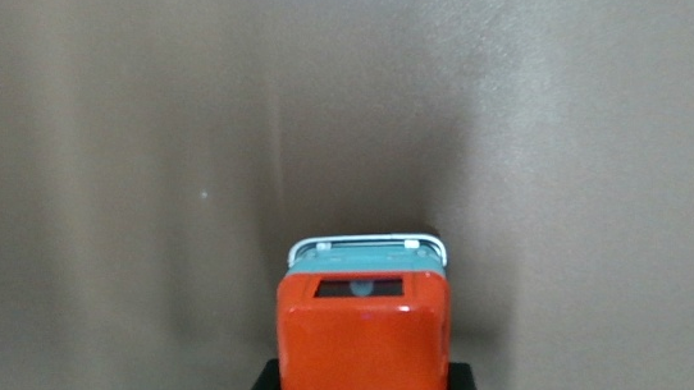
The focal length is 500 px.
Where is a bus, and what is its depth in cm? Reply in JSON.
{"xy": [364, 301], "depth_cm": 12.7}
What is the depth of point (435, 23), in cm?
15.7
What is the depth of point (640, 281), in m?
0.176
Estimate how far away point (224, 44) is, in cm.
15.8
